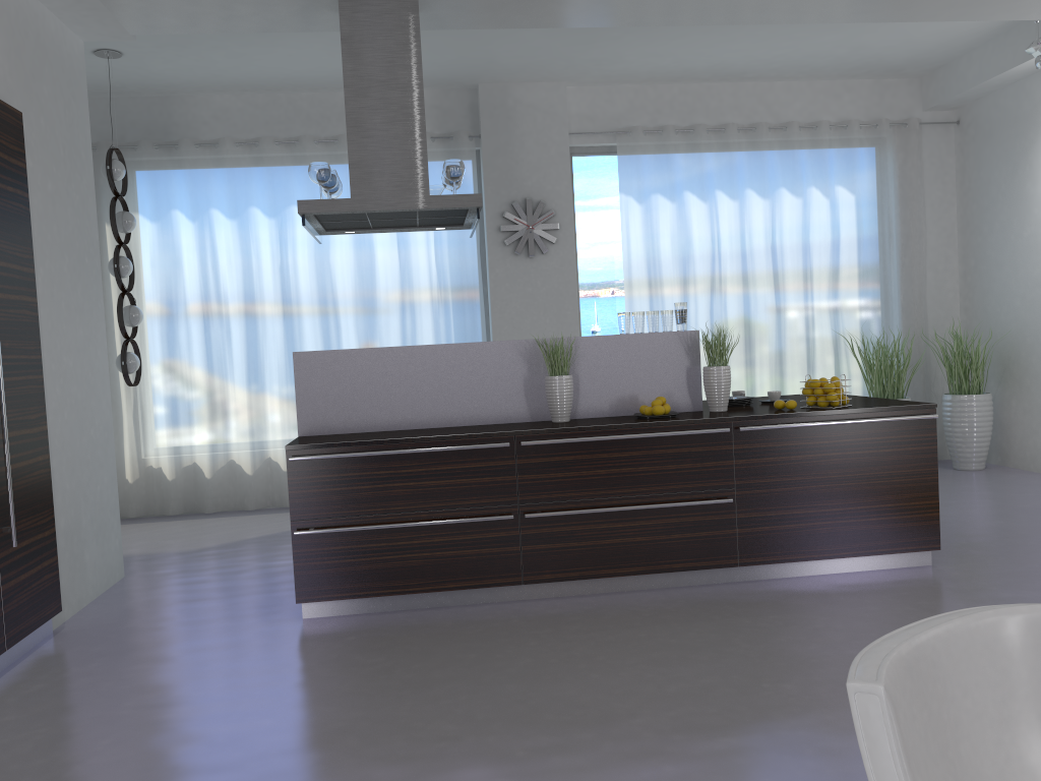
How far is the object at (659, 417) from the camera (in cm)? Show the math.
Edges: (636, 417), (677, 416)
Actual size ≈ 21.7 cm
Apparent size = √((677 − 636)² + (417 − 416)²) = 41 px
Focal length ≈ 900 px
Depth = focal length × actual size / apparent size = 900 × 21.7 / 41 = 476.3 cm
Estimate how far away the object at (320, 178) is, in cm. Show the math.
Edges: (324, 162), (320, 196)
Actual size ≈ 18.9 cm
Apparent size = √((324 − 320)² + (196 − 162)²) = 34 px
Depth = focal length × actual size / apparent size = 900 × 18.9 / 34 = 500.3 cm
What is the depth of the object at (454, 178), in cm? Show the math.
Edges: (457, 159), (453, 193)
Actual size ≈ 19.3 cm
Apparent size = √((457 − 453)² + (193 − 159)²) = 34 px
Depth = focal length × actual size / apparent size = 900 × 19.3 / 34 = 510.9 cm
